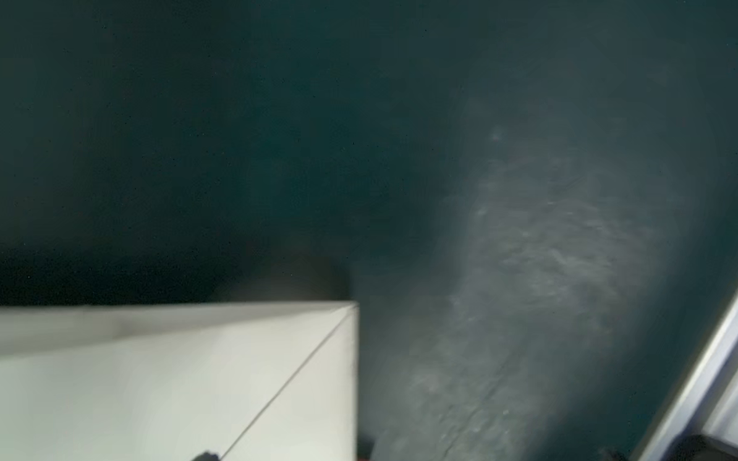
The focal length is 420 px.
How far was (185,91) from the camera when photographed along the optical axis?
0.506ft

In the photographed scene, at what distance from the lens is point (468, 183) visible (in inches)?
6.08

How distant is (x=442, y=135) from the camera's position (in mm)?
152

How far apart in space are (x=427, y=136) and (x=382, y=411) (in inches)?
4.18

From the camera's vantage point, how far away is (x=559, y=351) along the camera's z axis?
0.164m

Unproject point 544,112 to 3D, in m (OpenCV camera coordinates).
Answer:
(0.065, -0.040, 0.148)

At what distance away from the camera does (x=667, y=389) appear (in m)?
0.165

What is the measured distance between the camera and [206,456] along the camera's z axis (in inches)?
3.58

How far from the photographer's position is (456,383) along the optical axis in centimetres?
16.9

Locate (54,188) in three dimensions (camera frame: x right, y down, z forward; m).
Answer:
(-0.114, -0.014, 0.163)

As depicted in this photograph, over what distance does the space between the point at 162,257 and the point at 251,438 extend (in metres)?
0.071

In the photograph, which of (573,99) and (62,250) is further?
(62,250)

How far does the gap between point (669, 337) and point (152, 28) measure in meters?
0.224

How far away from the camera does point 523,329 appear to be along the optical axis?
0.536ft

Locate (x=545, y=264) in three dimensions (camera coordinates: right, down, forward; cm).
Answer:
(7.0, 1.2, 15.8)

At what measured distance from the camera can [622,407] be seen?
16.7 centimetres

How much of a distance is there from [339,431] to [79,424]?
0.274 feet

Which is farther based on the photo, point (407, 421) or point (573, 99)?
point (407, 421)

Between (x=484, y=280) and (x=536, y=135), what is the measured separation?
0.054 meters

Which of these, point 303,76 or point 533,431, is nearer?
point 303,76

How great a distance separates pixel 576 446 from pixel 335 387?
0.109m
